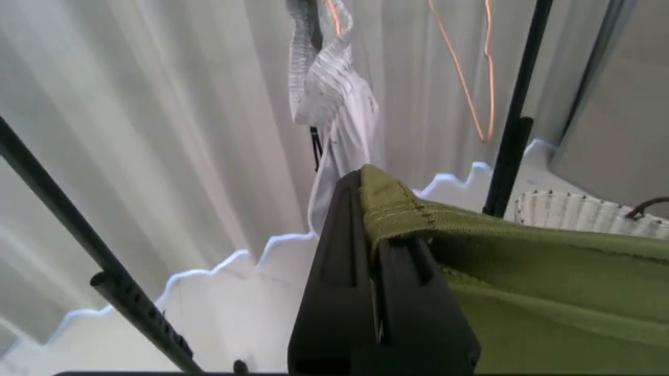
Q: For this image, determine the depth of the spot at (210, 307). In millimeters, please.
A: 1217 mm
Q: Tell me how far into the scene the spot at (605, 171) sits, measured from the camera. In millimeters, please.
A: 1375 mm
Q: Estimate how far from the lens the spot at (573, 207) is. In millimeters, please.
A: 872 mm
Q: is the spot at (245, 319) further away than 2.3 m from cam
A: no
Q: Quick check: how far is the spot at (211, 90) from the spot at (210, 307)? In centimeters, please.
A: 76.3 cm
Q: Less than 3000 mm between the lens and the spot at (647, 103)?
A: yes
